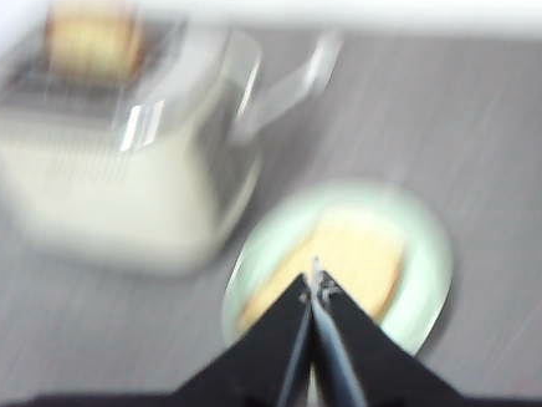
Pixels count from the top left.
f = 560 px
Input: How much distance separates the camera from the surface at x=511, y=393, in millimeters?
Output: The depth of the surface at x=511, y=393 is 426 mm.
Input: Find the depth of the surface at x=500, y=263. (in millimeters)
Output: The camera sees the surface at x=500, y=263 at a depth of 505 mm.
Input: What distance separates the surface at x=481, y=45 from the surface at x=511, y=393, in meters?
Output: A string stretched from the surface at x=481, y=45 to the surface at x=511, y=393 would measure 0.482 m.
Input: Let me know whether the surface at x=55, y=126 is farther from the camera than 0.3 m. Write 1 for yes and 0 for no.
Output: 1
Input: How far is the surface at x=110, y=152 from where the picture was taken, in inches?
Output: The camera is separated from the surface at x=110, y=152 by 19.1 in.
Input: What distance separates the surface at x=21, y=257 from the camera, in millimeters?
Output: The z-distance from the camera to the surface at x=21, y=257 is 639 mm.
